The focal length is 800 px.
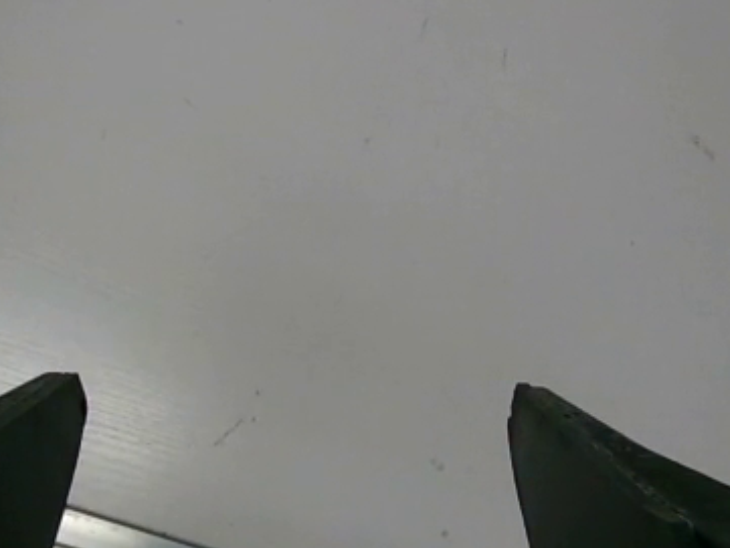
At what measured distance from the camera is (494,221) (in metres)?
0.540

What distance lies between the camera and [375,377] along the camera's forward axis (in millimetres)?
479

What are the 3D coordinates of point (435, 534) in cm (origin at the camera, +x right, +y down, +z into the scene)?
(4.1, 15.4, 46.5)

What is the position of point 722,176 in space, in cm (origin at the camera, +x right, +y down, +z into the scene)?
(27.3, -7.4, 62.3)

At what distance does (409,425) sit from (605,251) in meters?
0.196

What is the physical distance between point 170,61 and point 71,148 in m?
0.085

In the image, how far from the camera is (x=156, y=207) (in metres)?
0.462

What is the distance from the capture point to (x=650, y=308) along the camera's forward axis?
563 millimetres

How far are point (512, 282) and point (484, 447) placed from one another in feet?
0.367

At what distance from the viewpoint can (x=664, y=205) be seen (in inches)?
23.38

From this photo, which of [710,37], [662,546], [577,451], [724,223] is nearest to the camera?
[662,546]

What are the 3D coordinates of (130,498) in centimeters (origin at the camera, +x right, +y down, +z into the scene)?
(-12.5, 12.0, 41.2)

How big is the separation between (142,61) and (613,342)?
0.357 meters

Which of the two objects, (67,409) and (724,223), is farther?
(724,223)

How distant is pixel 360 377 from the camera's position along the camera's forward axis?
476 mm

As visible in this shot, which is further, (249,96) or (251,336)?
(249,96)

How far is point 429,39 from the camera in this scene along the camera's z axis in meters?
0.564

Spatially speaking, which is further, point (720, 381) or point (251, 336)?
point (720, 381)

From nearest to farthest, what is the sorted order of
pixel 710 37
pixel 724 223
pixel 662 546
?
pixel 662 546, pixel 724 223, pixel 710 37

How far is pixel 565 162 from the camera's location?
1.882 ft

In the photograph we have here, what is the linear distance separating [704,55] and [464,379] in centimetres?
35.4

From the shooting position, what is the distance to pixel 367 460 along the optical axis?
463 millimetres

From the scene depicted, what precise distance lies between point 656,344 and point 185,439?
32.7 cm
